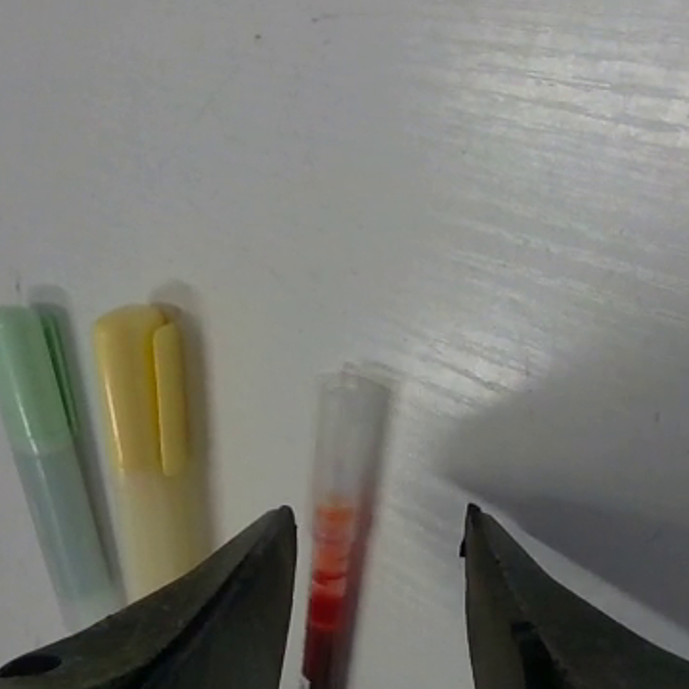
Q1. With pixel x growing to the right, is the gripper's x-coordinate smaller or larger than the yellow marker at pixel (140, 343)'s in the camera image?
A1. Larger.

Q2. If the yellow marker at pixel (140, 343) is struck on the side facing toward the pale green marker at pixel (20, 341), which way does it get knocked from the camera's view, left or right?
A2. Right.

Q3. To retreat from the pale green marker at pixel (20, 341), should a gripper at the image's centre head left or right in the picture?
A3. Right.

